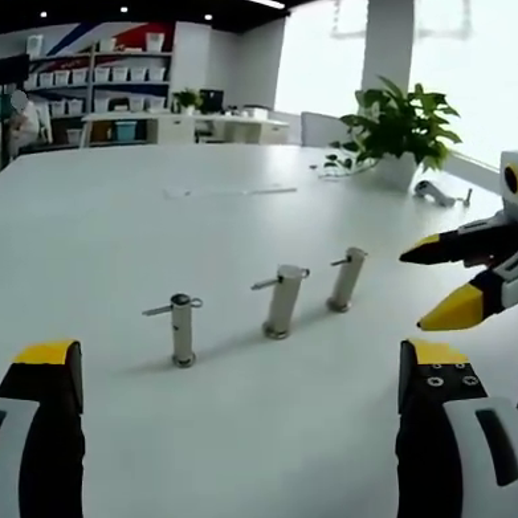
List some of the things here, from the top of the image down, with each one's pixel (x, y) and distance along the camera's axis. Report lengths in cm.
1. white storage bin: [154, 41], 431.1 cm
2. white storage bin: [119, 74], 419.2 cm
3. white storage bin: [138, 74], 432.1 cm
4. white storage bin: [78, 76], 393.1 cm
5. white storage bin: [61, 77], 379.9 cm
6. green potted plant: [188, 101], 314.8 cm
7. white storage bin: [101, 105], 430.2 cm
8. white storage bin: [74, 105], 409.2 cm
9. white cabinet: [171, 129], 276.9 cm
10. green potted plant: [392, 131], 71.9 cm

